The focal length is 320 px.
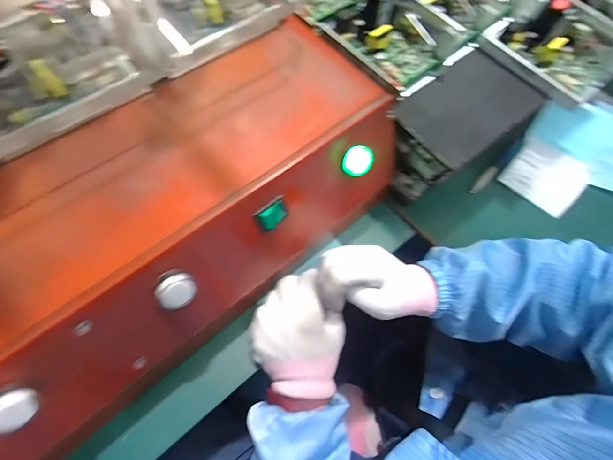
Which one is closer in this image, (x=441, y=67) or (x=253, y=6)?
(x=253, y=6)

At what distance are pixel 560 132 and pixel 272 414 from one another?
1.843ft

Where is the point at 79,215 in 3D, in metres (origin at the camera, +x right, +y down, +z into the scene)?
(-0.177, -0.011, 0.251)

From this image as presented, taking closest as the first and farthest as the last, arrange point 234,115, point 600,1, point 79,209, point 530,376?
point 79,209
point 234,115
point 600,1
point 530,376

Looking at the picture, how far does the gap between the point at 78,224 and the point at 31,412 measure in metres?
0.131

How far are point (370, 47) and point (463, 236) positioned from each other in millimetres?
313

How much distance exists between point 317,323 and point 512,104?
12.44 inches

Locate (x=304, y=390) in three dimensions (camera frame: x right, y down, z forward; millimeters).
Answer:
(-2, 163, 328)

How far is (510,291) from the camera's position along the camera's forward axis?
1.101ft

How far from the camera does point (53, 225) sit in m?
0.246

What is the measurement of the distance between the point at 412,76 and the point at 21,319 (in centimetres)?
39.7

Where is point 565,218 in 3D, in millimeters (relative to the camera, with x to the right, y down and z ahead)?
(373, -16, 464)

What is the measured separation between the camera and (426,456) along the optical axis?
0.285 metres

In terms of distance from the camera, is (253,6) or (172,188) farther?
(253,6)

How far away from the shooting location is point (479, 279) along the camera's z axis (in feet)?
1.068

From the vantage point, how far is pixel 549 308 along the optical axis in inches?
12.96

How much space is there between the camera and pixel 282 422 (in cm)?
29.6

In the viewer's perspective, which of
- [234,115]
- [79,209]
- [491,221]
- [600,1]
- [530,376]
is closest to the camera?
[79,209]

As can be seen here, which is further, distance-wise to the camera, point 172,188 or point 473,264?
point 473,264

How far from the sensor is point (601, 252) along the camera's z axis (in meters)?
0.344

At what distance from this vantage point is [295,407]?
326 mm

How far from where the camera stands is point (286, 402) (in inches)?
12.88

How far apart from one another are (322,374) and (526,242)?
271 millimetres
